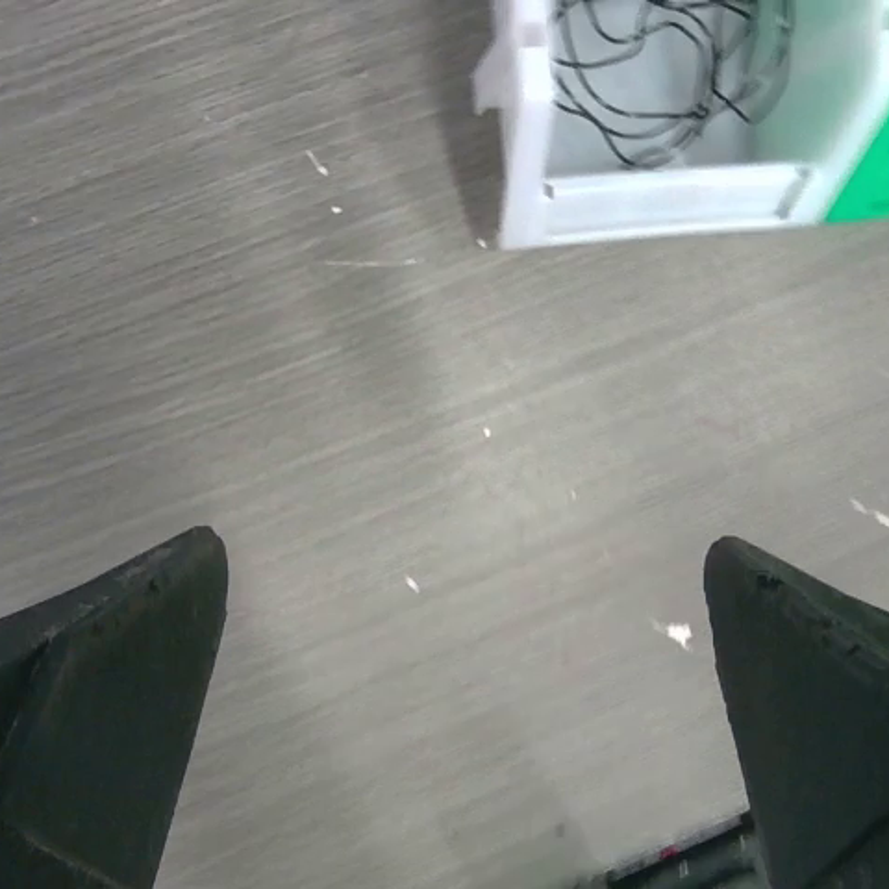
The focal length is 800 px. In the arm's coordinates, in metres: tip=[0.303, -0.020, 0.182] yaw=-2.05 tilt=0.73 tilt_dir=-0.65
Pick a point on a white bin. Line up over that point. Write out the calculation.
White bin: pixel (756, 176)
Where the gripper would land: (401, 427)
Error right in the image ≈ 0.120 m
Error up in the image ≈ 0.090 m
Image right, in the arm's axes = (cos(yaw), sin(yaw)) = (cos(-2.05), sin(-2.05)) = (-0.461, -0.887)
Image up, in the arm's axes = (-sin(yaw), cos(yaw)) = (0.887, -0.461)
Move = error right × image right + error up × image up = 0.120 × (-0.461, -0.887) + 0.090 × (0.887, -0.461) = (0.025, -0.148) m
Target = tip + move = (0.303, -0.020) + (0.025, -0.148) = (0.328, -0.168) m
Length of the move = √(0.025² + (-0.148)²) = 0.150 m
Already lined up (within 0.02 m)? 0.150 ≥ 0.02, so no
